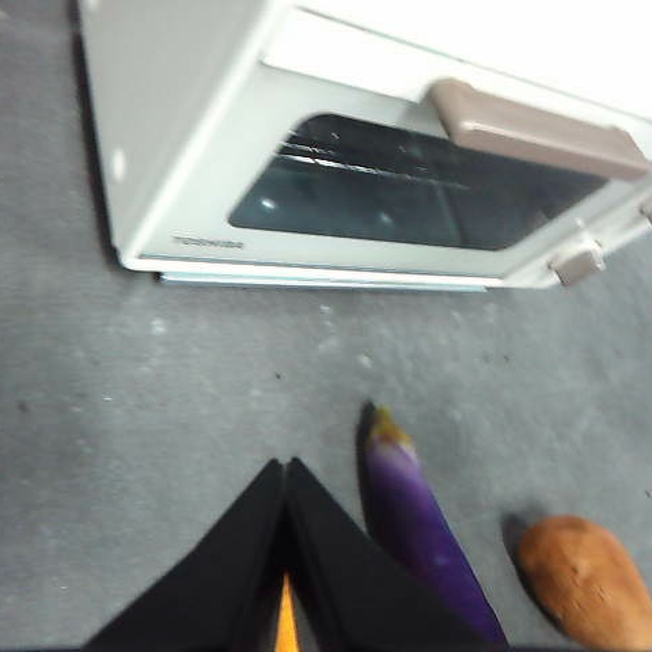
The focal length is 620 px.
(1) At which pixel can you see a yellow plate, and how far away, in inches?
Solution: I don't see any yellow plate in this image.
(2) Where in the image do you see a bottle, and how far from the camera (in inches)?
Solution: I don't see a bottle.
